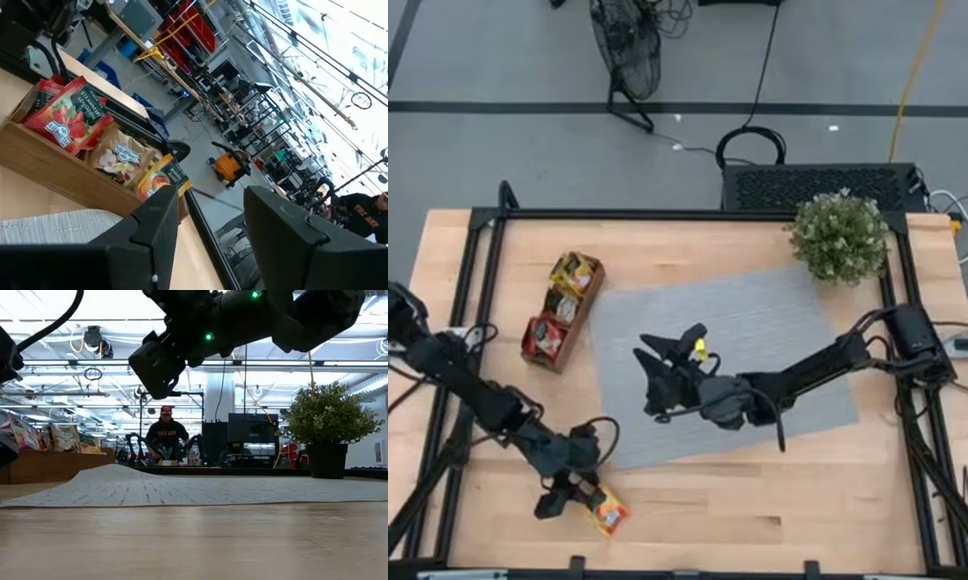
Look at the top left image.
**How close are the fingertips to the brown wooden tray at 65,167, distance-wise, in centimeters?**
It measures 21.8 cm.

